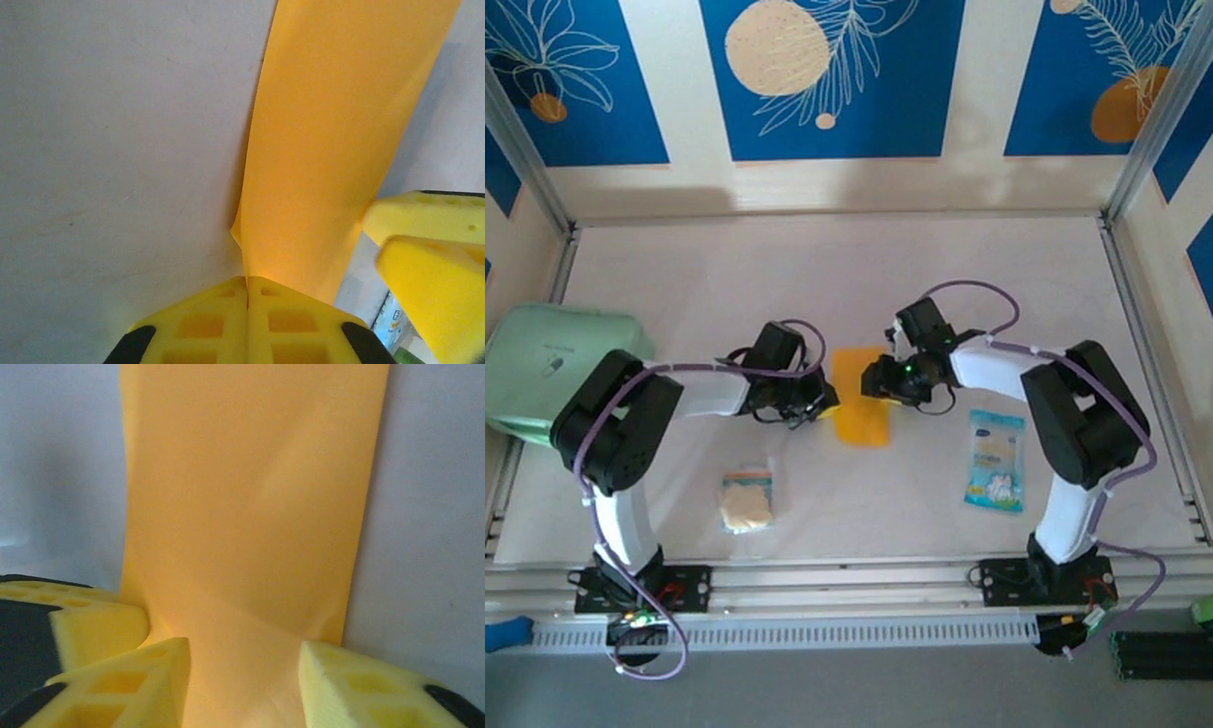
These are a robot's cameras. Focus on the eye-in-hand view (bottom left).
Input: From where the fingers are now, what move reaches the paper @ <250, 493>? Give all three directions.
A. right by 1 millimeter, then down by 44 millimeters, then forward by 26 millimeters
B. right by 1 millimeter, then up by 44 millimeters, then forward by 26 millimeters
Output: B.
